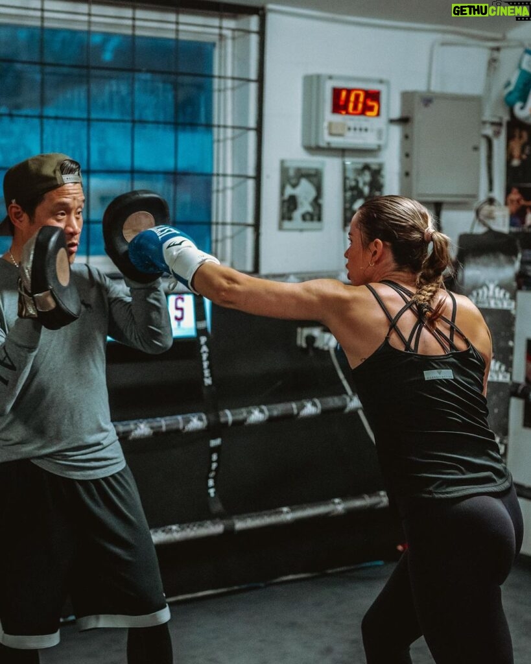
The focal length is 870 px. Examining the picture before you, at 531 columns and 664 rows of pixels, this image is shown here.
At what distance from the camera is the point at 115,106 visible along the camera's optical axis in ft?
10.9

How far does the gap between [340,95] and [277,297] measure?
1.95 meters

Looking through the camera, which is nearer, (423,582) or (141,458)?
(423,582)

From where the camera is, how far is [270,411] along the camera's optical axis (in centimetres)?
309

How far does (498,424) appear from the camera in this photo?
3.56m

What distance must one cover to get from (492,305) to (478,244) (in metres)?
0.25

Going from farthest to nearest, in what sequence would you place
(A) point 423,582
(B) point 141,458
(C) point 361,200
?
(C) point 361,200
(B) point 141,458
(A) point 423,582

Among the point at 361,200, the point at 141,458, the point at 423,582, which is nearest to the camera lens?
the point at 423,582

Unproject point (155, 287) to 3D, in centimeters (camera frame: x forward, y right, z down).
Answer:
(214, -27, -11)

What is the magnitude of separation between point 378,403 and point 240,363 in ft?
5.01

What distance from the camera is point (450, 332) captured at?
1.85 meters

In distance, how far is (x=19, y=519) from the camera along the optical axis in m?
1.99

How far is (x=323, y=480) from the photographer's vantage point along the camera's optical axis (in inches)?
138

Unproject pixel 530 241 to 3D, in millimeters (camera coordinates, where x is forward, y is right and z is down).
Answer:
(3498, 1068, -364)

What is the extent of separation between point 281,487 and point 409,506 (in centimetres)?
164

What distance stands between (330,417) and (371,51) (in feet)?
5.10

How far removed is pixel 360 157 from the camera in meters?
3.72

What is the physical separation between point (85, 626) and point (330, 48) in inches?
98.9

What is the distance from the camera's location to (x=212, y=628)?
3.01m

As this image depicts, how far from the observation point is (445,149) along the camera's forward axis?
3818 mm

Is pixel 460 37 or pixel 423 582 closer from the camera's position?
pixel 423 582

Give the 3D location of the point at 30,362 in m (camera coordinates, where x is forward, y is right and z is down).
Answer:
(1.82, -0.49, 0.06)

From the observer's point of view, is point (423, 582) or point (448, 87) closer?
point (423, 582)
